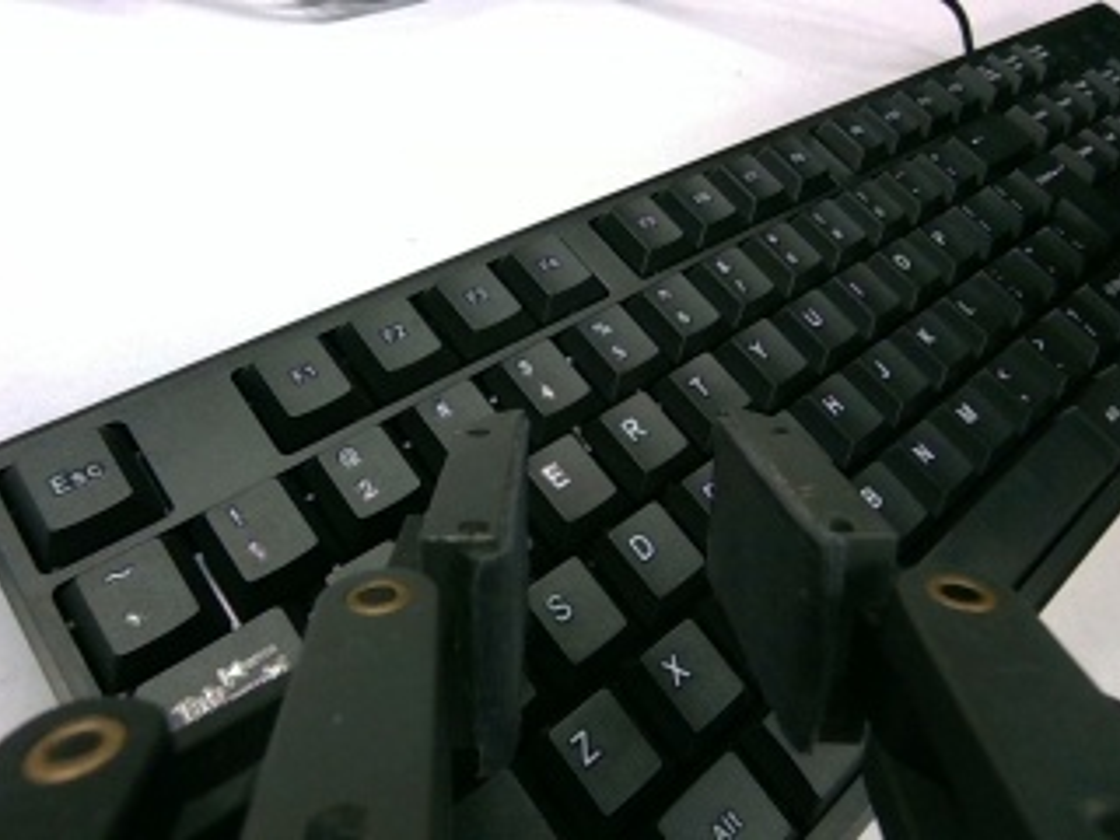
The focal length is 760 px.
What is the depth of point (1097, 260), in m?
0.215
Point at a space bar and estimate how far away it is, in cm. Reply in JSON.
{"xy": [995, 544], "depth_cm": 15.1}
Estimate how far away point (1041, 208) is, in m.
0.217
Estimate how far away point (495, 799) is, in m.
0.105
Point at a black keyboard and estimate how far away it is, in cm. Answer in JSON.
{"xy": [971, 274], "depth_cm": 20.2}
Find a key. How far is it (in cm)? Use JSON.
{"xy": [78, 484], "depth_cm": 11.4}
